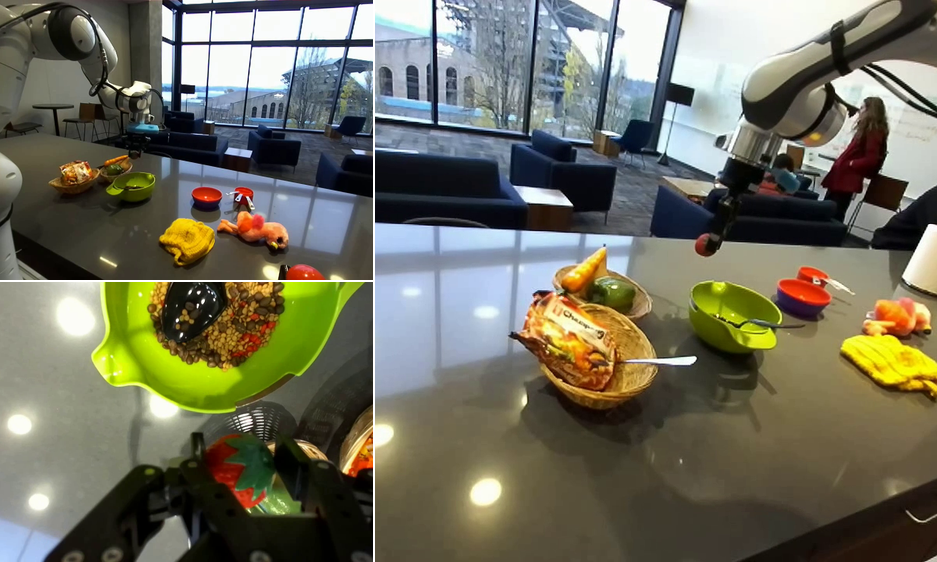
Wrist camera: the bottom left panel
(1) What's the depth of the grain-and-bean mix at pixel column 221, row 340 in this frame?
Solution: Close to 29.8 centimeters.
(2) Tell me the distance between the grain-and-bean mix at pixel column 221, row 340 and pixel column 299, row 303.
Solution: Approximately 8.0 centimeters.
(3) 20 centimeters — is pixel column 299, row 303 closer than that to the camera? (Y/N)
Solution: N
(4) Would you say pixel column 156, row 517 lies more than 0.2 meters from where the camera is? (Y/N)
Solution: N
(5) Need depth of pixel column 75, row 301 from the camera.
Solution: About 28.4 centimeters.
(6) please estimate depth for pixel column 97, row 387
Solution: About 32.3 centimeters from the camera.
